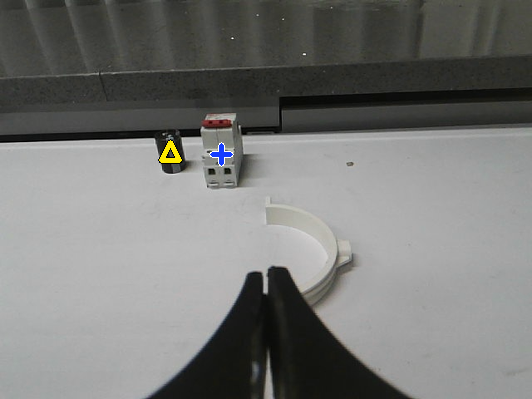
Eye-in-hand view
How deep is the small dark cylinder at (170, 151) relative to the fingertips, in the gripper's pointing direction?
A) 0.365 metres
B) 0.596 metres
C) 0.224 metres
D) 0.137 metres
A
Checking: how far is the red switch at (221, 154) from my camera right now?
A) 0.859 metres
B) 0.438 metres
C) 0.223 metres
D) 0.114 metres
B
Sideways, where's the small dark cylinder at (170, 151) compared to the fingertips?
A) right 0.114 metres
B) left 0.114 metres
B
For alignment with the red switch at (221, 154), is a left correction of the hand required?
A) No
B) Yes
B
